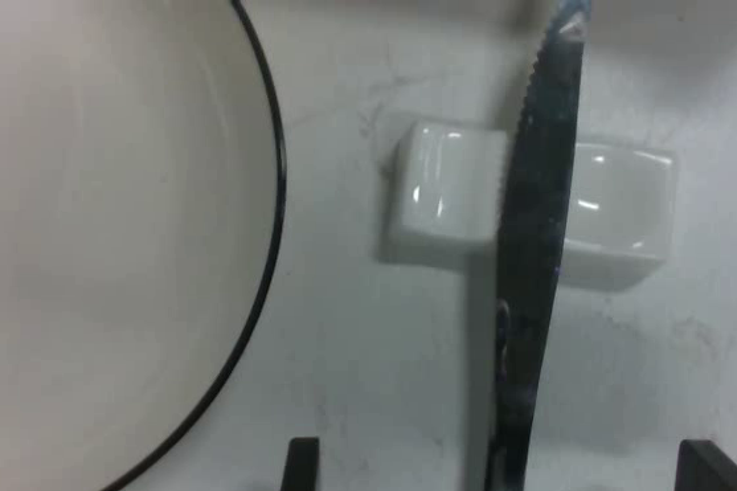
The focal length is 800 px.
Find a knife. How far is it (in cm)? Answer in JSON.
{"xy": [533, 219], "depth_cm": 21.1}
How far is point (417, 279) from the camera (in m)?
0.22
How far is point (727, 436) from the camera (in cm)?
22.1
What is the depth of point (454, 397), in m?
0.22
